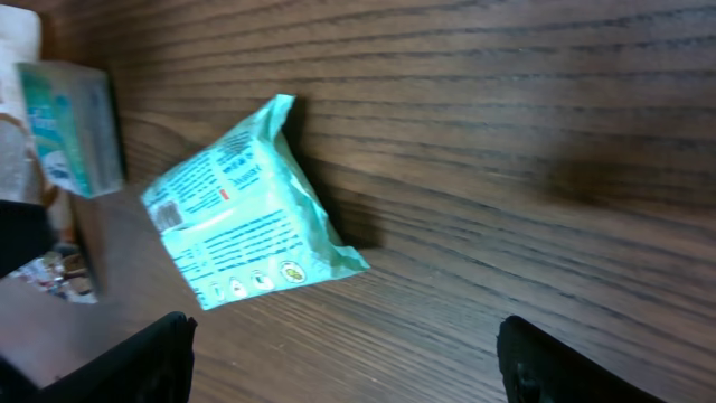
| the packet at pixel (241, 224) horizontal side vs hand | Left |
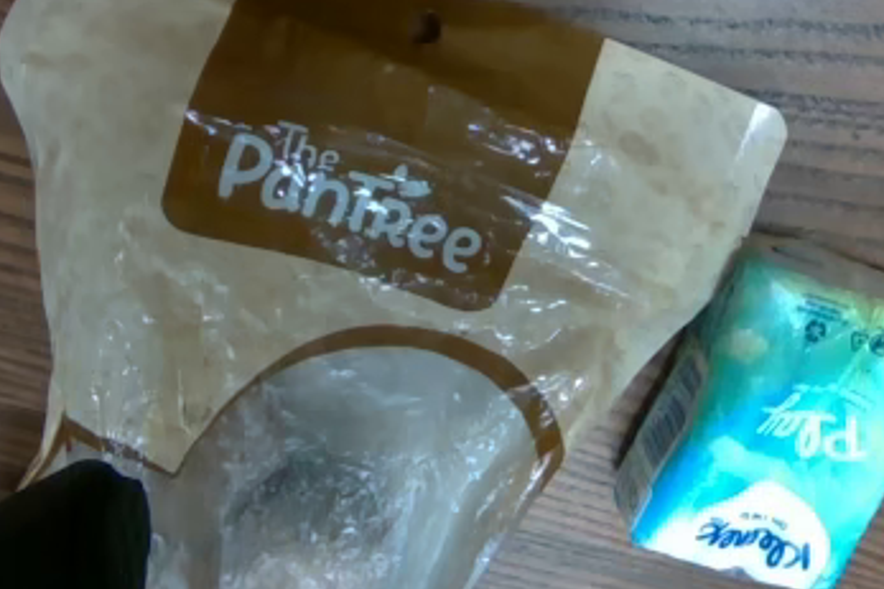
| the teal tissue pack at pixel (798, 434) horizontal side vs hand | Right |
